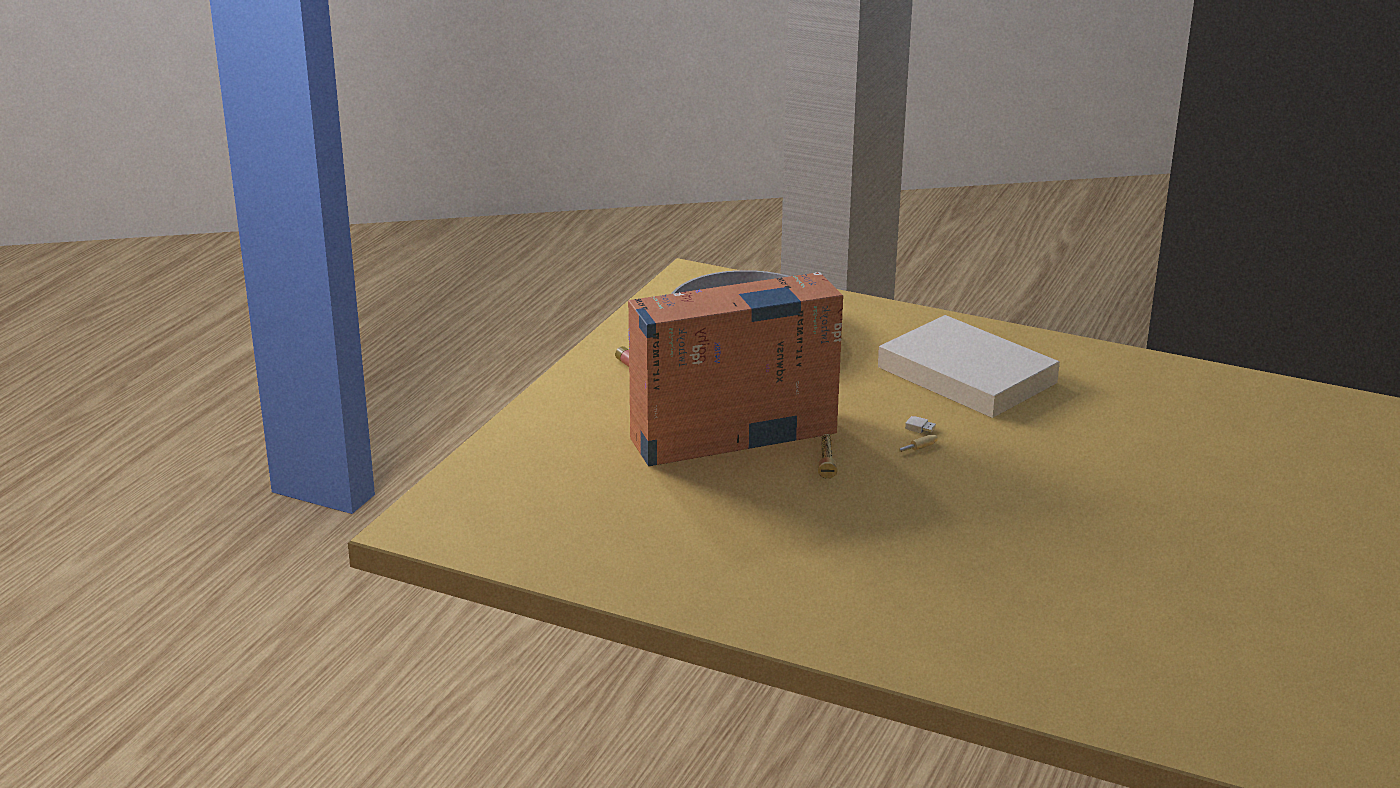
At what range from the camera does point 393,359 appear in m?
3.914

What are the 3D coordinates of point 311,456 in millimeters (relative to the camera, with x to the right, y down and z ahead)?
(-718, 116, 3333)

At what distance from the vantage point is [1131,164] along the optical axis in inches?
191.86

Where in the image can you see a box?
(968, 365)

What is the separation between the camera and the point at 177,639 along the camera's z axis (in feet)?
9.885

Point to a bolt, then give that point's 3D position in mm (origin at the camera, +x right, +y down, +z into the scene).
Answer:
[827, 460], at (123, 64, 1740)

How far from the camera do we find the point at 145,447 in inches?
140.71

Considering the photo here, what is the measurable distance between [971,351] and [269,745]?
1402mm

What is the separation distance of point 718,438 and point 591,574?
24.1cm

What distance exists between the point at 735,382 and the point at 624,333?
0.980ft

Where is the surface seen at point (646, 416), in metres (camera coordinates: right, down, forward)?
(-0.052, 0.022, 1.742)

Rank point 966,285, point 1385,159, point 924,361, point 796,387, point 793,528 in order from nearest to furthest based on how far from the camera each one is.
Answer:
point 793,528, point 796,387, point 924,361, point 1385,159, point 966,285

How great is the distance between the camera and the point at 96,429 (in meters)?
3.636

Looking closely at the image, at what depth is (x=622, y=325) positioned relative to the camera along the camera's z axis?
6.693ft

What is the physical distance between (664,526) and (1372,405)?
773 mm

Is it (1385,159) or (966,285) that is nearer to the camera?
(1385,159)

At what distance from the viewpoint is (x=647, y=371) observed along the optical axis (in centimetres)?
171.4

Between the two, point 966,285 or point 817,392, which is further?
point 966,285

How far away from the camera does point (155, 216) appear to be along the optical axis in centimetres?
447.1
